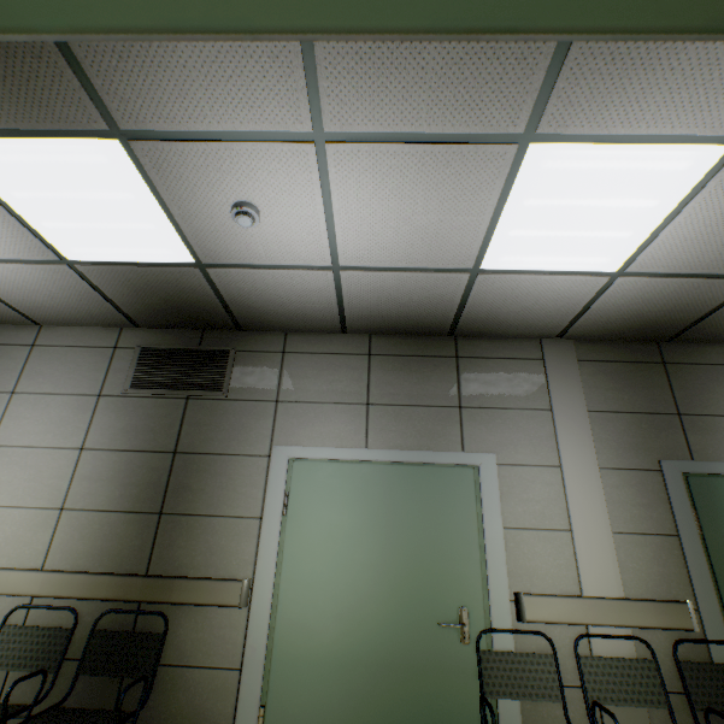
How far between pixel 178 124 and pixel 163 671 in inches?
134

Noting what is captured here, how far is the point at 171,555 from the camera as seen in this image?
294 cm

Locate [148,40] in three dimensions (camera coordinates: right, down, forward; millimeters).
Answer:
(-280, -423, 516)

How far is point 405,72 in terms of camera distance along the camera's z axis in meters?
1.63

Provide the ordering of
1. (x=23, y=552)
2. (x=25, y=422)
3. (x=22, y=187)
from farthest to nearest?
1. (x=25, y=422)
2. (x=23, y=552)
3. (x=22, y=187)

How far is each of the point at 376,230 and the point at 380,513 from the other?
2100 millimetres

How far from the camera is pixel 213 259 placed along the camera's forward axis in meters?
2.78

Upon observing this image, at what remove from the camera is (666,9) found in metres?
0.44

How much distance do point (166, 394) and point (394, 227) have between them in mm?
2507

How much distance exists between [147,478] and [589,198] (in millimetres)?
3730

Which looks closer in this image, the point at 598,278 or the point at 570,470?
the point at 598,278

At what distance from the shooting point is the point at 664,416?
3.32 meters

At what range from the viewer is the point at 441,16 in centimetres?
45

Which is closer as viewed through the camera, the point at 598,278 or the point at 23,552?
the point at 598,278

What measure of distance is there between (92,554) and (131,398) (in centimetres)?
128

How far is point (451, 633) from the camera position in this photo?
8.76ft

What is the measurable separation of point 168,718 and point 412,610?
1.77m

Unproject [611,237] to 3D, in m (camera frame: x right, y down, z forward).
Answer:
(1.56, -0.77, 2.43)

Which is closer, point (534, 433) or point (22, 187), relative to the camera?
point (22, 187)

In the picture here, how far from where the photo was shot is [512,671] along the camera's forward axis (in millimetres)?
2533

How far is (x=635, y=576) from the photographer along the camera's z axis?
9.25ft

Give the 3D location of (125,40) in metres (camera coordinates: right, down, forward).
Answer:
(-0.31, -0.42, 0.52)

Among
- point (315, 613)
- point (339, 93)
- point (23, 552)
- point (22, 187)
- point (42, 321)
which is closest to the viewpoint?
point (339, 93)
